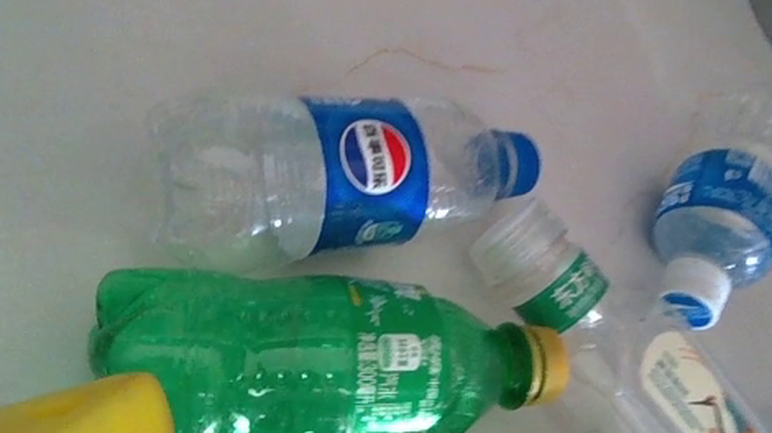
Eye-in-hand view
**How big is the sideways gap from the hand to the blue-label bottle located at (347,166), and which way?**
Taken left-right from the claw, the blue-label bottle located at (347,166) is located 4.6 centimetres left.

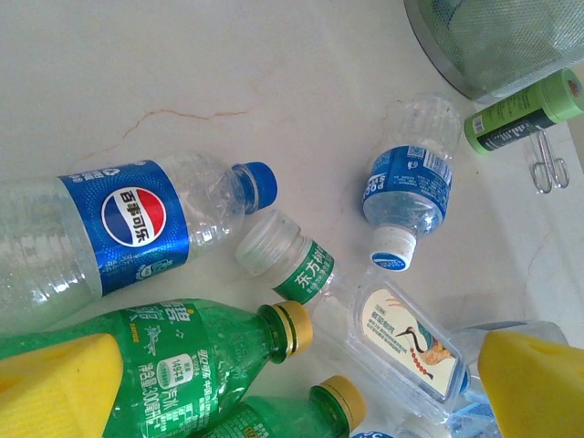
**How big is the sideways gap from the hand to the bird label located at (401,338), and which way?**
Taken left-right from the claw, the bird label located at (401,338) is located 6.2 centimetres right.

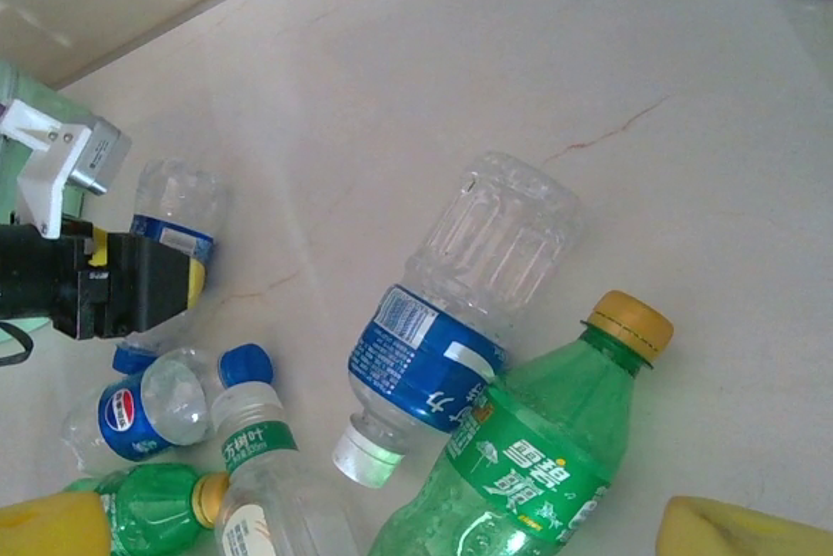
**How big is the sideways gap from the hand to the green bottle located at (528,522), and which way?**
Taken left-right from the claw, the green bottle located at (528,522) is located 5.3 centimetres right.

